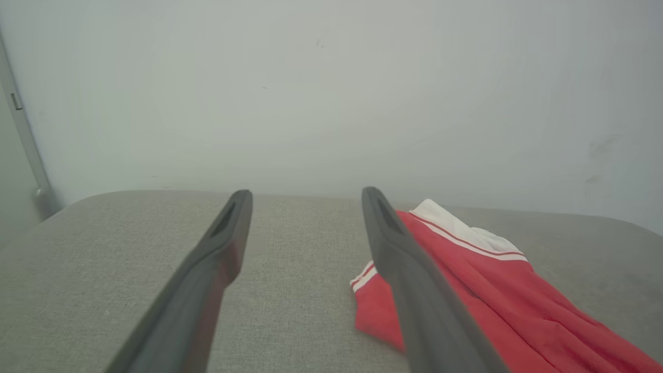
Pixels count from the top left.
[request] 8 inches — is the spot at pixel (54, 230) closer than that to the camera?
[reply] no
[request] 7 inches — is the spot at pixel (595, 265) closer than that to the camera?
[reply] no
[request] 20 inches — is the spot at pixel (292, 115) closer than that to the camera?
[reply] no
